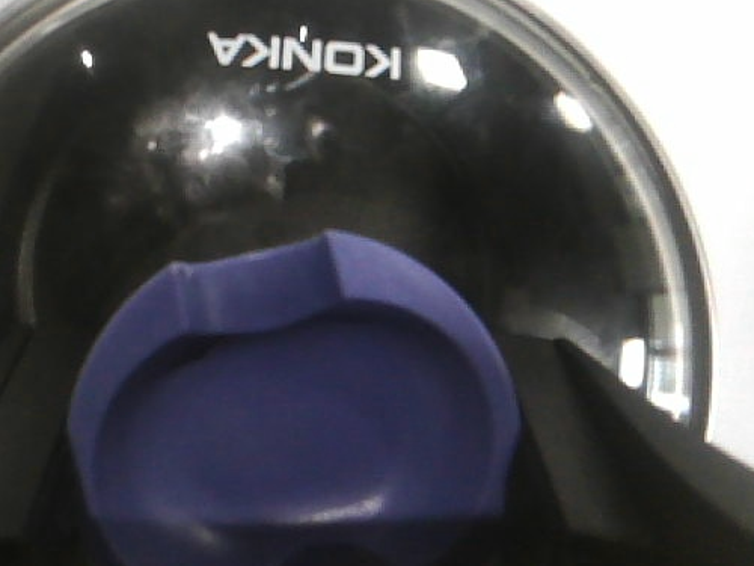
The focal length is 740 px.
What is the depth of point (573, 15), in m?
0.240
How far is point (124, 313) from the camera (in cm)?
9.1
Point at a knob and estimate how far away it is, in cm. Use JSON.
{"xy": [288, 400], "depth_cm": 9.1}
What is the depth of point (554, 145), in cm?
14.3
